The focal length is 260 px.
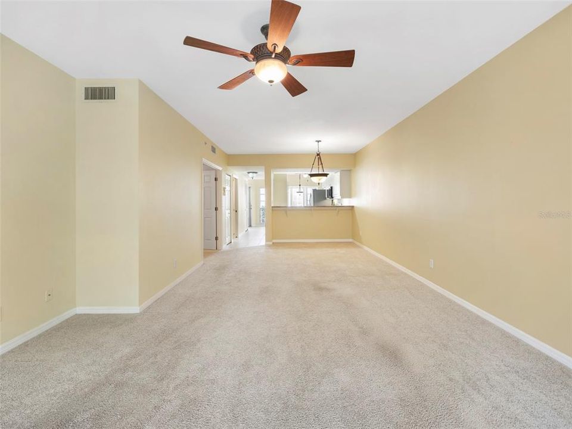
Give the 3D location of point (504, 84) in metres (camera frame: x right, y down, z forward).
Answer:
(1.97, -1.17, 2.32)

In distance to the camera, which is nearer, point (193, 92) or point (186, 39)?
point (186, 39)

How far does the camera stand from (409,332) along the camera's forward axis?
2.32m

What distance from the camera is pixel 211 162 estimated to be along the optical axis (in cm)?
557

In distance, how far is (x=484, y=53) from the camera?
7.73 ft

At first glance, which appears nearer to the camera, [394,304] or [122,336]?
[122,336]

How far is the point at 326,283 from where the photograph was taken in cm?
377

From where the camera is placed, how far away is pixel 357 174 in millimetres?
7066

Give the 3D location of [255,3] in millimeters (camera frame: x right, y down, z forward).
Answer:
(-210, -1443, 1767)

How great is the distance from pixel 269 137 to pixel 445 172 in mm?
3365

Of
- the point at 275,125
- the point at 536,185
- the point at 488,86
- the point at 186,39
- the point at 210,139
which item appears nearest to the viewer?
the point at 186,39

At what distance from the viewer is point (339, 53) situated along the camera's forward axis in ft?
6.01

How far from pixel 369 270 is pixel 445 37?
3.38 m

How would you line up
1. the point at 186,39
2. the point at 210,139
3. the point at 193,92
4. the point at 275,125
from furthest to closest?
the point at 210,139, the point at 275,125, the point at 193,92, the point at 186,39

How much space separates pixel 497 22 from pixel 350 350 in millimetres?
2768

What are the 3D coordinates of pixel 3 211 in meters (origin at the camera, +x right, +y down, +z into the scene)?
(-2.26, -0.02, 2.06)

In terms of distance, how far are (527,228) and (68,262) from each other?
4318 mm

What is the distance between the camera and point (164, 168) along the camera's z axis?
3430 millimetres

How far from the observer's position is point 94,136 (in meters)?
2.77

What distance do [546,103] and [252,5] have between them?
2300 millimetres

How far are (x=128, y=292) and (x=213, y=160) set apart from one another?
11.5 ft

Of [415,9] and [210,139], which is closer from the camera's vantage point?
[415,9]

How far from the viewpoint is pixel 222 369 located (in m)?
1.82
